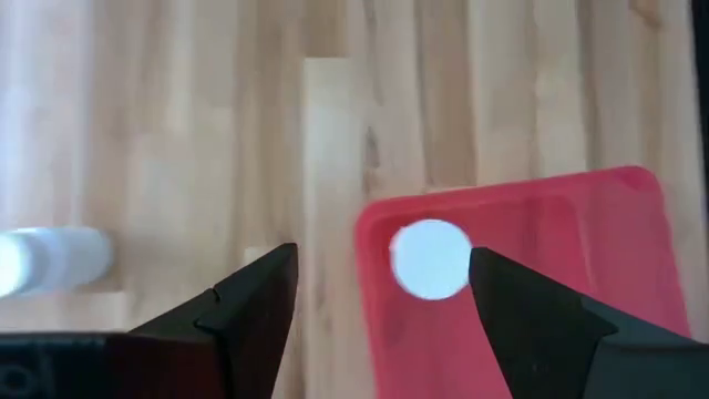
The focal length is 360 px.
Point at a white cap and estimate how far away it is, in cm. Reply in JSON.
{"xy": [16, 251], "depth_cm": 19.0}
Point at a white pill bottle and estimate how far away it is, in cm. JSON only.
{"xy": [55, 258], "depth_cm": 20.9}
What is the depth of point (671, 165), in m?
0.281
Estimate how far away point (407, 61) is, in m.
0.277
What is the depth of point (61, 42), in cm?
26.8
